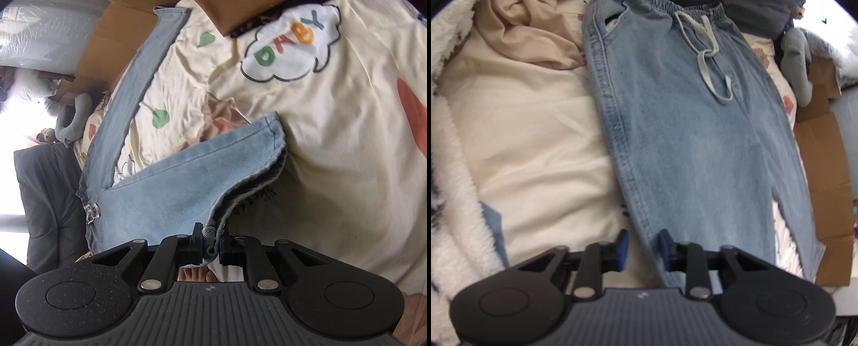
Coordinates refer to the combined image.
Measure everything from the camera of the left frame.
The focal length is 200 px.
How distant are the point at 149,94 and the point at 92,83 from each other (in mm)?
602

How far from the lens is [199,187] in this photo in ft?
1.030

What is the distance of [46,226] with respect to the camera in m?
0.706

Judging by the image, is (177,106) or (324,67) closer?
(324,67)

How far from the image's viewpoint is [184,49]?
0.384 m

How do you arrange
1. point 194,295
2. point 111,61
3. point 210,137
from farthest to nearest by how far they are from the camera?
point 111,61
point 210,137
point 194,295

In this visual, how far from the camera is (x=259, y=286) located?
0.054m

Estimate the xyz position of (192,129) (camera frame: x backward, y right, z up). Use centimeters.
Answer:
(-34.4, -3.2, 8.7)

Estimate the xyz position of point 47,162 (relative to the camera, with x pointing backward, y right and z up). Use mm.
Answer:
(-782, -868, 82)

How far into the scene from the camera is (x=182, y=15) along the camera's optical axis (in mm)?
383

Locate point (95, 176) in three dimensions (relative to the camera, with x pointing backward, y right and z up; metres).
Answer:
(-0.754, -0.499, 0.006)

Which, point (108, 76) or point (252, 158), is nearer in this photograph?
point (252, 158)

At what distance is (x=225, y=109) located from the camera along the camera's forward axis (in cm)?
27.4

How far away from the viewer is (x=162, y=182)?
378 mm

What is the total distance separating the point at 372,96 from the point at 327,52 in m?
0.072

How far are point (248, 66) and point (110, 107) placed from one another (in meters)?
0.651

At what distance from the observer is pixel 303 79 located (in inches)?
7.93

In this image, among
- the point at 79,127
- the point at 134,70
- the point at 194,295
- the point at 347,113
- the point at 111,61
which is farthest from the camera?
the point at 79,127

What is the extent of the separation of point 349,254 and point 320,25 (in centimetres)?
27.9

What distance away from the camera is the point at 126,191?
1.646ft

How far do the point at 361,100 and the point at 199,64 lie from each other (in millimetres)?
298

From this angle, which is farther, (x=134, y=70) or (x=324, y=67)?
(x=134, y=70)

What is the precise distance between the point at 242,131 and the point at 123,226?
45.0 cm
